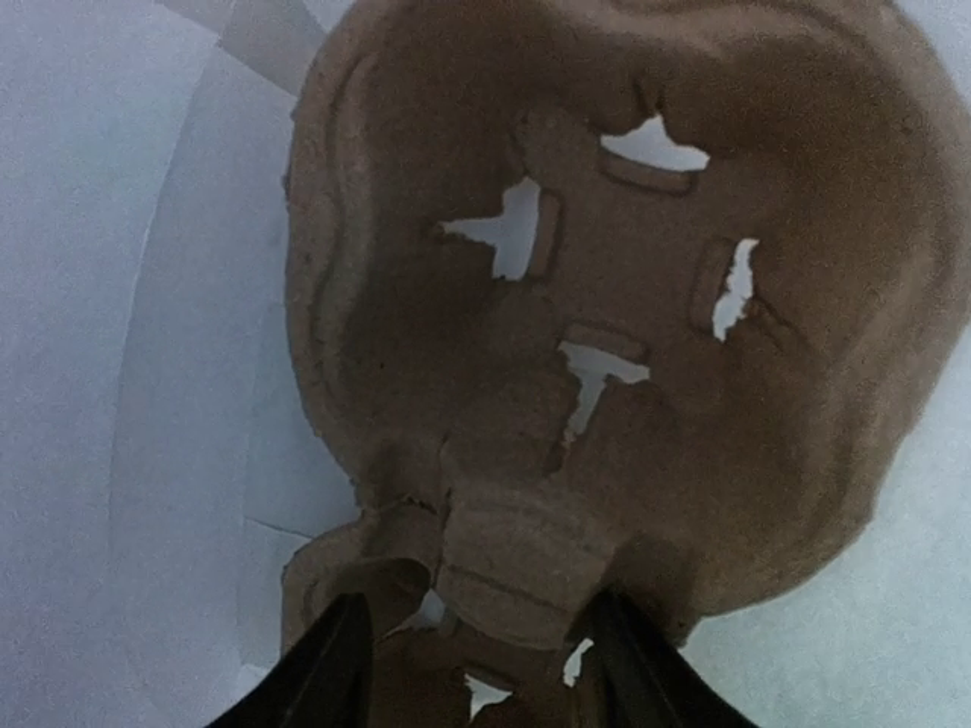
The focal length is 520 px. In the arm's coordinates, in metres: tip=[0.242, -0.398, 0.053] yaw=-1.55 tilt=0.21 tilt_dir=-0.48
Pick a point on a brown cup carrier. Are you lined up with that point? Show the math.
Brown cup carrier: pixel (716, 481)
Spot straight below the gripper: (482, 618)
Gap right in the image ≈ 0.041 m
Gap up in the image ≈ 0.031 m
Image right, in the arm's axes = (cos(yaw), sin(yaw)) = (cos(-1.55), sin(-1.55)) = (0.021, -1.000)
Image up, in the arm's axes = (-sin(yaw), cos(yaw)) = (1.000, 0.021)
Move = gap right × image right + gap up × image up = 0.041 × (0.021, -1.000) + 0.031 × (1.000, 0.021) = (0.032, -0.040) m
Target = tip + move = (0.242, -0.398) + (0.032, -0.040) = (0.274, -0.438) m
Distance to move = √(0.032² + (-0.040)²) = 0.051 m
Lined up (within 0.02 m)? 0.051 ≥ 0.02, so no
